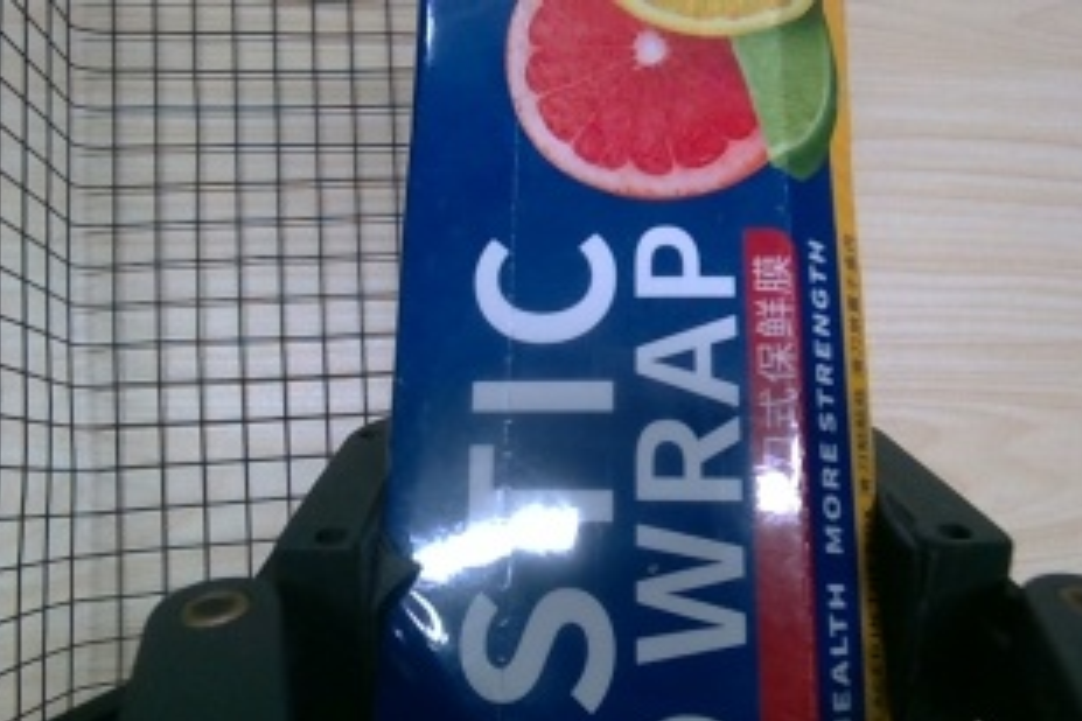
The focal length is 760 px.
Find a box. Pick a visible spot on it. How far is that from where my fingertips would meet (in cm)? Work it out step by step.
Where the fingertips would meet: pixel (600, 470), depth ≈ 11.4 cm
Box: pixel (625, 680), depth ≈ 7.0 cm
Forward = object depth − fingertip depth = 7.0 − 11.4 = -4.4 cm
Right of the fingertips ≈ -0.1 cm
Down from the fingertips ≈ 1.7 cm
Straight-line distance = √(forward² + right² + down²) = √((-4.4)² + (-0.1)² + 1.7²) = 4.7 cm
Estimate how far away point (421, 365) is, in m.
0.077
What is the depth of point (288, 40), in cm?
25.6
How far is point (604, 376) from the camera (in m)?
0.076
